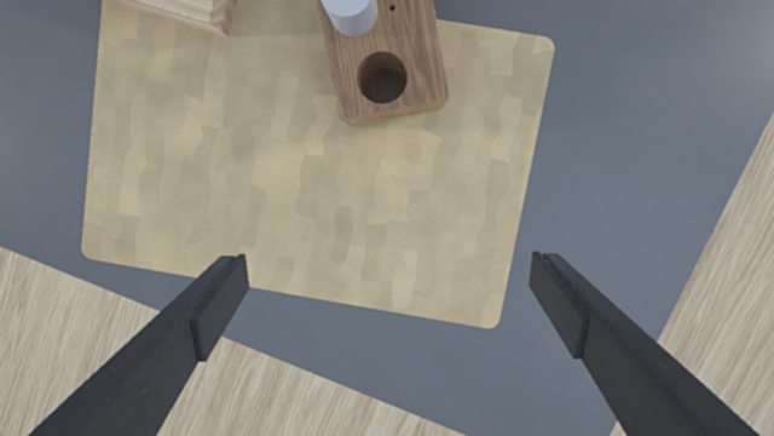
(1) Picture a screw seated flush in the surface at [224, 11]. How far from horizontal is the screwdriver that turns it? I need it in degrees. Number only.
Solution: 0
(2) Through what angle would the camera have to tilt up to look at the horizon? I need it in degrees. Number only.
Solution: 83
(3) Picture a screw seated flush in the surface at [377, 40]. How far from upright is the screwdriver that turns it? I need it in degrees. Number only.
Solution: 0
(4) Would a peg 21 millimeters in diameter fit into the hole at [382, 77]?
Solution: yes
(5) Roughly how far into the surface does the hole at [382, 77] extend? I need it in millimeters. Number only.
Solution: 65
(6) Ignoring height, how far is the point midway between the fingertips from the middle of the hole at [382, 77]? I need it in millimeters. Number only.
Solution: 103
